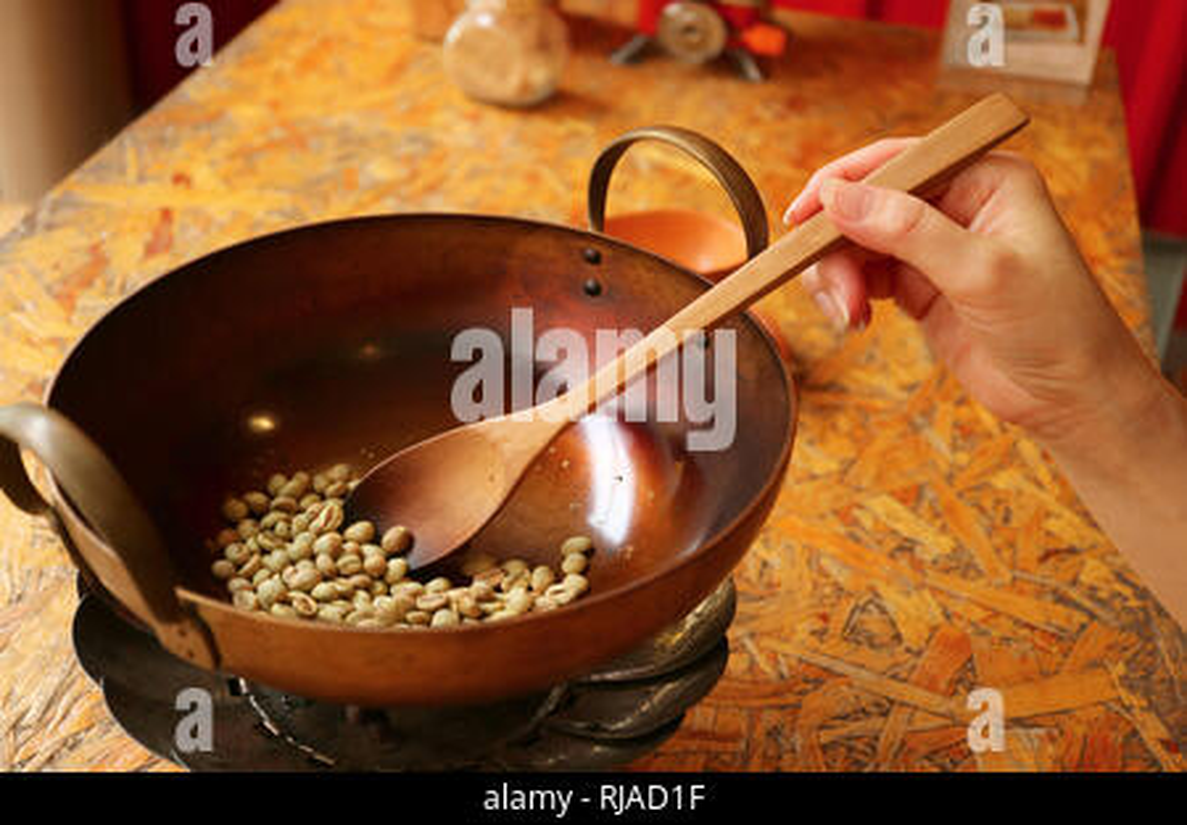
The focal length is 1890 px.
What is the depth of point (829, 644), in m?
0.73
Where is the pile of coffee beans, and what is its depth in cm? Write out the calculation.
Pixel: (367, 565)
Edge pixels: (214, 539), (586, 591)
Apparent span = sqrt((586 - 214)**2 + (591 - 539)**2) = 376 px
True span ~ 13.4 cm
Distance from the camera = focal length * true span / apparent span = 1890 * 13.4 / 376 = 67.4 cm
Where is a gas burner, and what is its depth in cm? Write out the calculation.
Pixel: (412, 734)
Edge pixels: (112, 707), (708, 691)
Apparent span = sqrt((708 - 112)**2 + (707 - 691)**2) = 596 px
True span ~ 20.1 cm
Distance from the camera = focal length * true span / apparent span = 1890 * 20.1 / 596 = 63.7 cm
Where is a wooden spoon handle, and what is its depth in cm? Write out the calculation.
Pixel: (805, 243)
Edge pixels: (563, 407), (1016, 106)
Apparent span = sqrt((1016 - 563)**2 + (407 - 106)**2) = 544 px
True span ~ 18.8 cm
Distance from the camera = focal length * true span / apparent span = 1890 * 18.8 / 544 = 65.3 cm
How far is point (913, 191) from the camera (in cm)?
65.5
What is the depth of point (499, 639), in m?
0.55
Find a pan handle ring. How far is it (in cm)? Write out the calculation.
Pixel: (697, 154)
Edge pixels: (597, 159), (760, 199)
Apparent span = sqrt((760 - 597)**2 + (199 - 159)**2) = 168 px
True span ~ 6.0 cm
Distance from the camera = focal length * true span / apparent span = 1890 * 6.0 / 168 = 67.5 cm
